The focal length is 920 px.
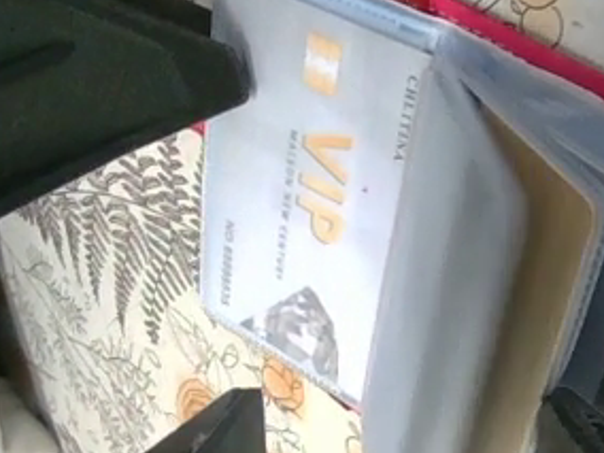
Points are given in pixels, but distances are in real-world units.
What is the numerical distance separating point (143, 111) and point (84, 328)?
0.599 feet

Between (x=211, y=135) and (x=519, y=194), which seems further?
(x=211, y=135)

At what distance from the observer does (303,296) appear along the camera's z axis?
21.0 cm

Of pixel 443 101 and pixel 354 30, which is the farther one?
pixel 354 30

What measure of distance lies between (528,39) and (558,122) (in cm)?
2.2

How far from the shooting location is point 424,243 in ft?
0.525

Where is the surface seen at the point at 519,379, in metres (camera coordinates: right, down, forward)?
(0.035, 0.025, 0.144)

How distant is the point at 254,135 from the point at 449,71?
5.9cm

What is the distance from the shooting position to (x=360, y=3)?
0.582ft

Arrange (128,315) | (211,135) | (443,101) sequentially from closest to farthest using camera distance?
(443,101) < (211,135) < (128,315)

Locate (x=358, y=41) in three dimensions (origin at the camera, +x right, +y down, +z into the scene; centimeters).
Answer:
(1.1, -3.5, 17.8)

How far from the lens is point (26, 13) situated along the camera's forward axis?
18.3 centimetres

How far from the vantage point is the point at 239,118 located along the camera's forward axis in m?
0.208

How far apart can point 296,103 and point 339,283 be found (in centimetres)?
3.9

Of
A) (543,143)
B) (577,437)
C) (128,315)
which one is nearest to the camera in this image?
(577,437)

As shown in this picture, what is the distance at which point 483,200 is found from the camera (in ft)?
0.471

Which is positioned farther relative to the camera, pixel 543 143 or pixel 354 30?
pixel 354 30

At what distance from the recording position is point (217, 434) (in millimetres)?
117

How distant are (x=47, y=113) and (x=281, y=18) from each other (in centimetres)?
5.0

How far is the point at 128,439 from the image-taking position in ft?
1.166

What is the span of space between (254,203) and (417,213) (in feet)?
0.192

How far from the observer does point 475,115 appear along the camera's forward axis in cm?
15.1

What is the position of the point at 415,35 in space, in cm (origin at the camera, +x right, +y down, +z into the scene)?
(2.1, -3.5, 16.8)
